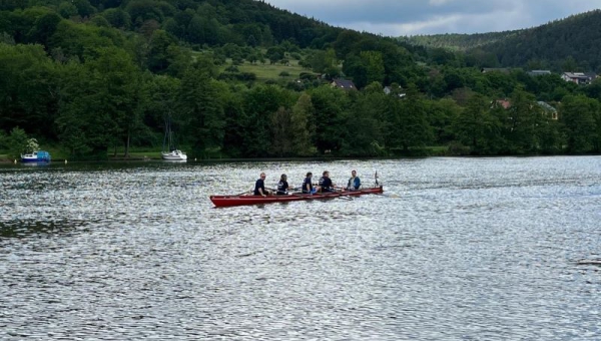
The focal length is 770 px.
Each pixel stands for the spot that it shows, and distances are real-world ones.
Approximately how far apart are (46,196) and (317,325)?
163 ft

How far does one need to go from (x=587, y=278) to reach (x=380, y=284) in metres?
8.40

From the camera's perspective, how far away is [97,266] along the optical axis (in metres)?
34.6

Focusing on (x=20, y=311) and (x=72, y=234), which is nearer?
(x=20, y=311)

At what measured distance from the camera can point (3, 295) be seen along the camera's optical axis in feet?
94.3

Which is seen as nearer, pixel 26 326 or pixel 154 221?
pixel 26 326

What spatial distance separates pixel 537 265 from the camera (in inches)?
1334

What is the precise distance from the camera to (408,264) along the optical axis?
113 ft

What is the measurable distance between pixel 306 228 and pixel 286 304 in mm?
19882

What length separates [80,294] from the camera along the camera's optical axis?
1139 inches

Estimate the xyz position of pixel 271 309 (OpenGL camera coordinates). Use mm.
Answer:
(-985, -4786, -26438)

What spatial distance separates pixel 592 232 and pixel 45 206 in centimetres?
4035

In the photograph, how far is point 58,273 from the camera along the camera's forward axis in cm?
3278

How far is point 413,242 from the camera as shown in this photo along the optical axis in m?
40.9

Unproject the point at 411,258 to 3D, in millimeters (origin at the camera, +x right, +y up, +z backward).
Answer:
(5186, -4106, -35906)

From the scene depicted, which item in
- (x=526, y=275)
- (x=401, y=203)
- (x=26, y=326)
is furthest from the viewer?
(x=401, y=203)

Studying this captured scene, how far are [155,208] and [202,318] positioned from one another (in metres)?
34.6

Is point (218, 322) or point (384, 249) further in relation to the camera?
point (384, 249)

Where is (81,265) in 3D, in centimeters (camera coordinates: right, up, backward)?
(-993, -430, -3478)

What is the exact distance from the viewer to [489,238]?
4219 centimetres

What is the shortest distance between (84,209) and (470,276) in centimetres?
3613

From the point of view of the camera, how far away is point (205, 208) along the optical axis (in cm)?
5922

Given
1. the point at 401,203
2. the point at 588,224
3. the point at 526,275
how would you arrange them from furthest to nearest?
the point at 401,203
the point at 588,224
the point at 526,275
